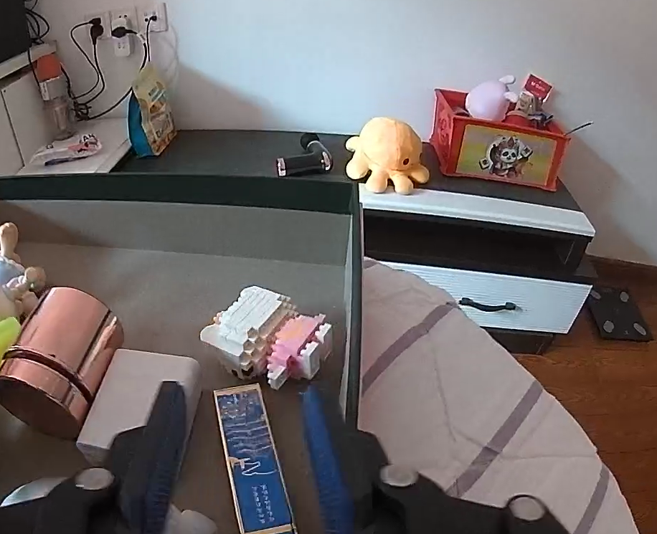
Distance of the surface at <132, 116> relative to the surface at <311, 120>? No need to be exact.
roughly 49 cm

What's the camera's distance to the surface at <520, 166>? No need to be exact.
It's 103 cm away.

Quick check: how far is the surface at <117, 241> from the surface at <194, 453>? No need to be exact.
Around 16 cm.

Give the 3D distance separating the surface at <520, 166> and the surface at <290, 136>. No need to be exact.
62 cm or so.

